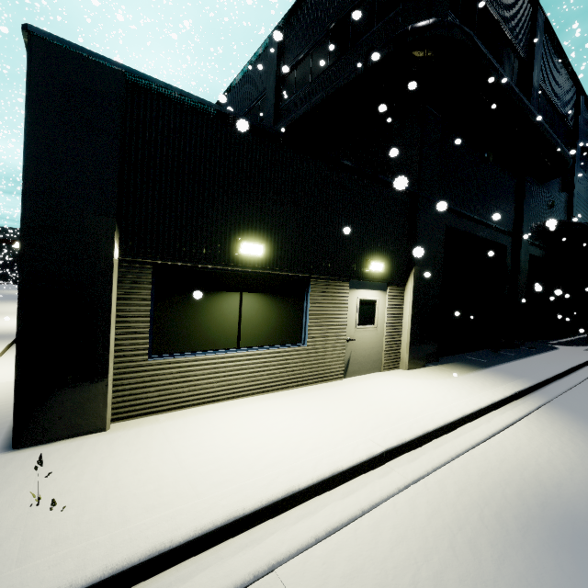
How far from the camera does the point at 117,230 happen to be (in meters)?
4.00

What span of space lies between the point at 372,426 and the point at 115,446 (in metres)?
3.60

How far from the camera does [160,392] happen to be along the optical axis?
15.1ft

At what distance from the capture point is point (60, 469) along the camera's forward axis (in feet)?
10.5

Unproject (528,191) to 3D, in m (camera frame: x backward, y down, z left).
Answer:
(-13.09, -4.56, -10.45)

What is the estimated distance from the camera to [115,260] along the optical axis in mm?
4000

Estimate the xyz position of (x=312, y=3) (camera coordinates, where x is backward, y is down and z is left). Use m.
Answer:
(-12.56, -12.43, -0.80)

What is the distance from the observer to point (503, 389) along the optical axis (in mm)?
6898

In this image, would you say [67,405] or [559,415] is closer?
[67,405]

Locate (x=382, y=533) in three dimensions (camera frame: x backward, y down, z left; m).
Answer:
(-2.91, 2.37, -0.88)

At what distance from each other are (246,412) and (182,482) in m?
1.81

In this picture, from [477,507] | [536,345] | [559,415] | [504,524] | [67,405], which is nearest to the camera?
[504,524]

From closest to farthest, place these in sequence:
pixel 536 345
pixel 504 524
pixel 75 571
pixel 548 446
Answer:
pixel 75 571 < pixel 504 524 < pixel 548 446 < pixel 536 345

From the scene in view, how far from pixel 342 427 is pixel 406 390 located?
2.60 metres

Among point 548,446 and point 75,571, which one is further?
point 548,446

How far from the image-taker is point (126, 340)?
4297mm

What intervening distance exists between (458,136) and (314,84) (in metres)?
6.34

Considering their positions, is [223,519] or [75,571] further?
[223,519]

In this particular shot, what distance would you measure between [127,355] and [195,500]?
2368mm

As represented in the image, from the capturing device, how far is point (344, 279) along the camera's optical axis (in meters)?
6.88

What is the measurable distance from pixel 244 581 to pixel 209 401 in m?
3.02

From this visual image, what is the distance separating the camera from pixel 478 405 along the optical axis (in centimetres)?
572

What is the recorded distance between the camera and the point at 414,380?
7.26 m
